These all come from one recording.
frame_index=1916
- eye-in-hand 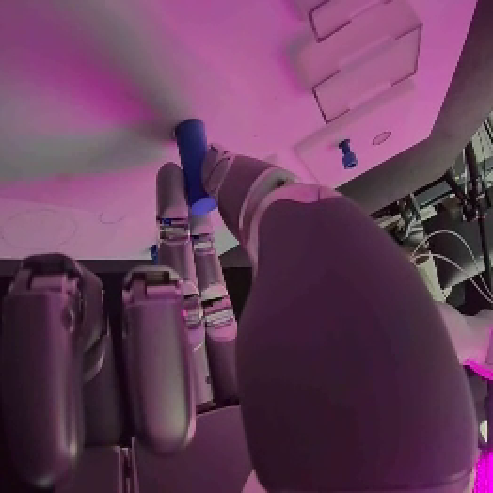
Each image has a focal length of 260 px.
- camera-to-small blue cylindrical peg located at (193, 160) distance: 12.6 cm
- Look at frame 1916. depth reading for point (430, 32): 11.7 cm
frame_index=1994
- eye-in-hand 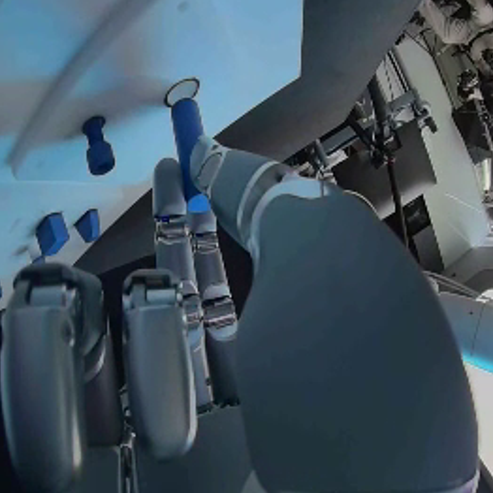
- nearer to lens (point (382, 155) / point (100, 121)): point (100, 121)
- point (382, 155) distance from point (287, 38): 68.1 cm
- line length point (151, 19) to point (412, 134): 155.8 cm
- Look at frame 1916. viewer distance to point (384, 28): 9.5 cm
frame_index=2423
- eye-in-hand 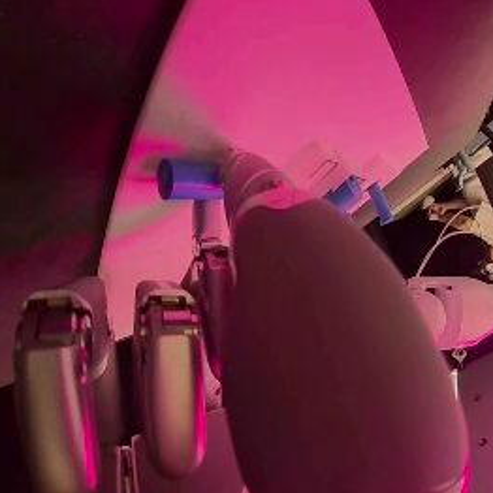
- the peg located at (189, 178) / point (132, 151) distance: 2.5 cm
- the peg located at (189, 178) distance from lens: 10.5 cm
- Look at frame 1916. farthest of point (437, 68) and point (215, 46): point (437, 68)
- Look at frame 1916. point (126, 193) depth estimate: 17.4 cm
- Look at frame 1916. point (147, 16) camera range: 7.8 cm
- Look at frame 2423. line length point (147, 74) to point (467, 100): 37.5 cm
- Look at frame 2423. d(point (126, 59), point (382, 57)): 12.4 cm
